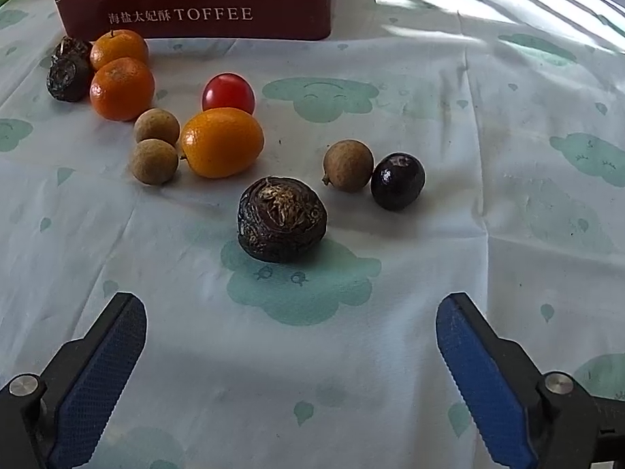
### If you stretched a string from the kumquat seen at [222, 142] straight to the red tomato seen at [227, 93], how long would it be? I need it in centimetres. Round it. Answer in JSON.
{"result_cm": 4}

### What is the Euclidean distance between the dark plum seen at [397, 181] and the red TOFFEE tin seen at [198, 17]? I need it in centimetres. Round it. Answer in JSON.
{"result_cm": 20}

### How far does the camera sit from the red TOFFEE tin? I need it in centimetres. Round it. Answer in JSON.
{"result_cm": 29}

